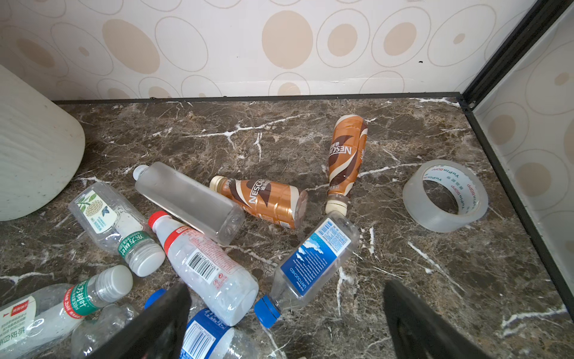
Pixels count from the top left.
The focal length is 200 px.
Input: Which side of the blue-capped bottle at (314, 262), left or right in the camera view, faces away from the red cap at (160, 213)?
Output: right
Input: Splitting the image with a vertical line between the blue-capped bottle at (314, 262) and the red cap at (160, 213), is the red cap at (160, 213) in the right or left part?
Output: left
